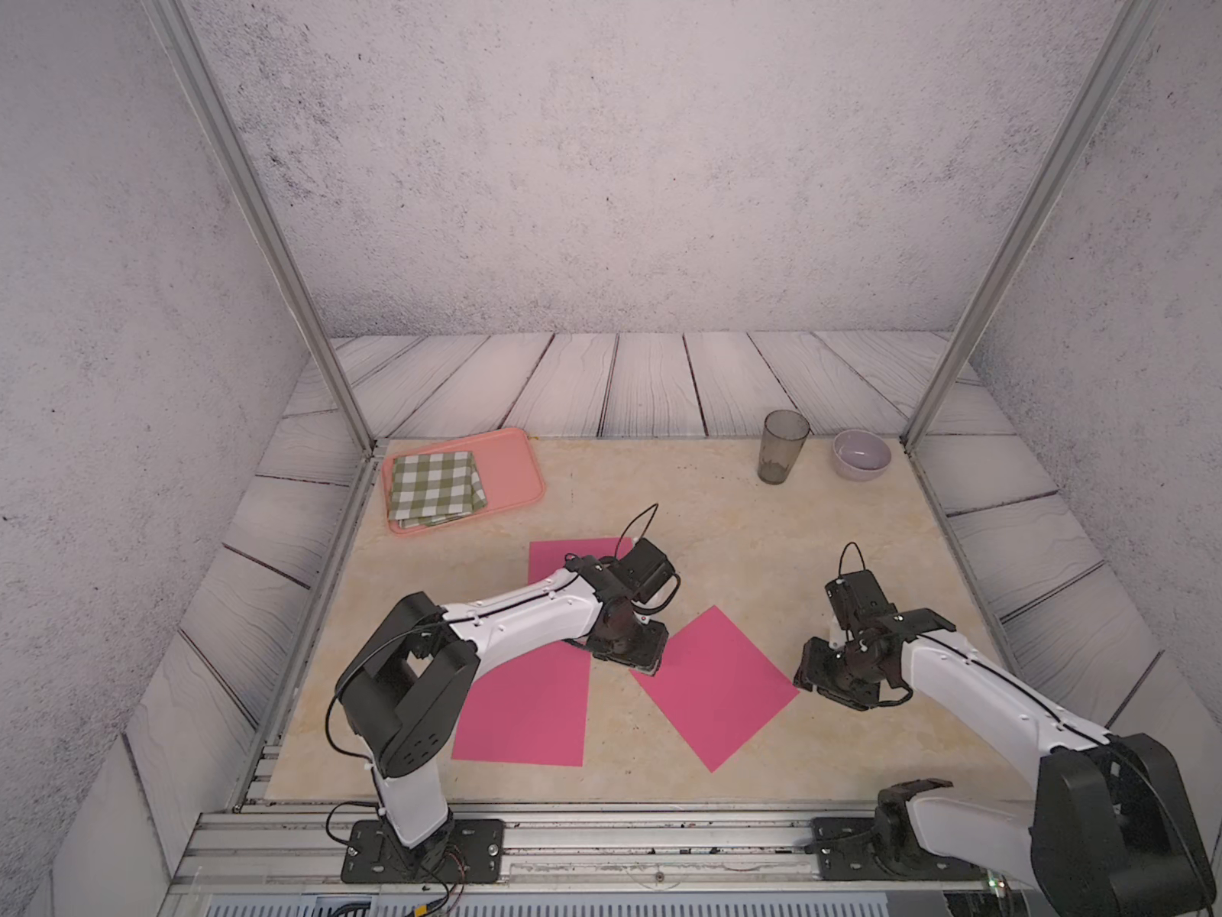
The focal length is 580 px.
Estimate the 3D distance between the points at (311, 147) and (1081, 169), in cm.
111.1
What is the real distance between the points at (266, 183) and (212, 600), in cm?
62.3
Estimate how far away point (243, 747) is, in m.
0.87
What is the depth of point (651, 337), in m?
1.10
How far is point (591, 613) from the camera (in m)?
0.61
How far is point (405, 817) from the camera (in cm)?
59.0
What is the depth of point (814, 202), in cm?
90.8
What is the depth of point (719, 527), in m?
1.10
